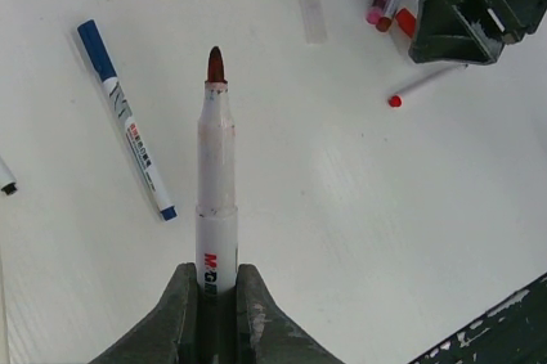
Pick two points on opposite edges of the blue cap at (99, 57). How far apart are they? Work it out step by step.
Actual size ~ 3.7 cm
Endpoints: (85, 24), (108, 77)
Apparent size = sqrt((108 - 85)**2 + (77 - 24)**2) = 58 px
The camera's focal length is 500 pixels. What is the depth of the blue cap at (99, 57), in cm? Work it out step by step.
Depth = focal length * actual size / apparent size = 500 * 3.7 / 58 = 31.9 cm
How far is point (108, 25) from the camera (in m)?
0.336
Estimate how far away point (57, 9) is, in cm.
32.7
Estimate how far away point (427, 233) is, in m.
0.395
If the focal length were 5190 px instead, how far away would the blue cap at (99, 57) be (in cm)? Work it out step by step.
Depth = focal length * actual size / apparent size = 5190 * 3.7 / 58 = 331.1 cm
